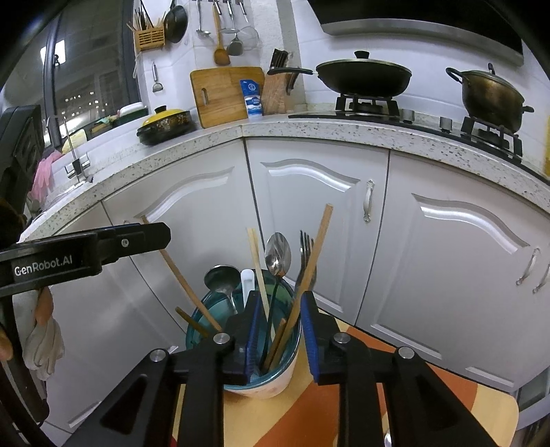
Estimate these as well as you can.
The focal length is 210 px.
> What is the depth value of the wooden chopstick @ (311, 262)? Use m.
~0.157 metres
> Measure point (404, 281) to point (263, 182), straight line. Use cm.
~53.3 centimetres
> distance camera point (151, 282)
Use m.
~0.553 metres
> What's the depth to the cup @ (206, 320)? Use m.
~0.221 metres
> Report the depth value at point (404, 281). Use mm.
~502 millimetres
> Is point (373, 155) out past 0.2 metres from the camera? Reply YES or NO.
YES
